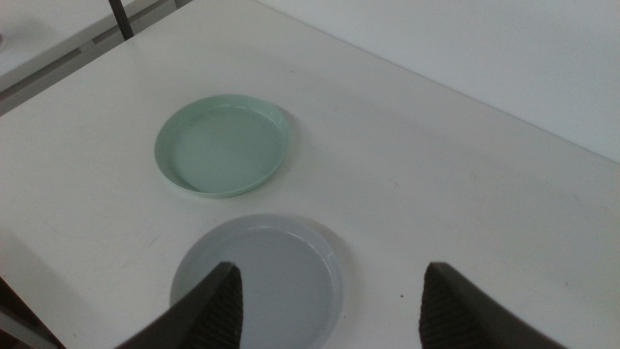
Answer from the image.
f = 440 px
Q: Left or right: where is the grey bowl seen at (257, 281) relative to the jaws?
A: Going by the photo, left.
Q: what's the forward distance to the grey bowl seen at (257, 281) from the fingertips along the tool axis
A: Approx. 322 millimetres.
